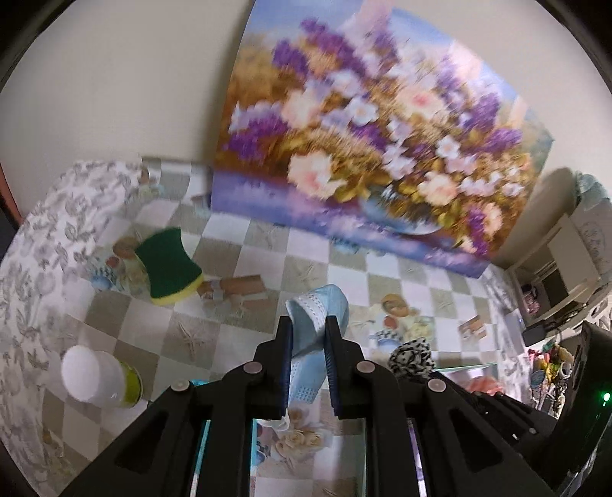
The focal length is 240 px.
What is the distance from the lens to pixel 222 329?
268 mm

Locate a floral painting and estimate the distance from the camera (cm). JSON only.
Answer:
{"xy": [363, 153], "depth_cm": 30.1}

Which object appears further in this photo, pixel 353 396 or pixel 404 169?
pixel 404 169

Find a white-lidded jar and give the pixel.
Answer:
[98,377]

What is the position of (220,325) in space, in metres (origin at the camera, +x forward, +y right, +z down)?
(0.270, -0.104, 0.078)

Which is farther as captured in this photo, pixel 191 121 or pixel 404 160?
pixel 191 121

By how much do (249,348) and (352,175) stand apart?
27.5 centimetres

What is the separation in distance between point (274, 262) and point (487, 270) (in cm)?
54.9

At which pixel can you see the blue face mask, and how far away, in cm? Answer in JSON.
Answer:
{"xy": [318, 325], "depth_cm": 11.4}

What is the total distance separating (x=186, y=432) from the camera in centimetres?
4.9

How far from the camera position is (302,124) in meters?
0.28

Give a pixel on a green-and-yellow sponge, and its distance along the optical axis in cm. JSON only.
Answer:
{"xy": [168, 273], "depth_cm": 25.8}

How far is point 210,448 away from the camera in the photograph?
0.04 m

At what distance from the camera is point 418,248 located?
1.315 ft

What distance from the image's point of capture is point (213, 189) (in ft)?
1.11

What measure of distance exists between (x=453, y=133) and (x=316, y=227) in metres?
0.28

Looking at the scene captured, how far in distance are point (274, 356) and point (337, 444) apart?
0.767 feet

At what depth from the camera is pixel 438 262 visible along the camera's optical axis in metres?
0.42

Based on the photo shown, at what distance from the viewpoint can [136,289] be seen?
25.9 cm

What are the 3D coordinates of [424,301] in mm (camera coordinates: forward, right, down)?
(370, 208, 67)

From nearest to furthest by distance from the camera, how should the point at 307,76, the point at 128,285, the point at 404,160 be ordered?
the point at 307,76 → the point at 128,285 → the point at 404,160
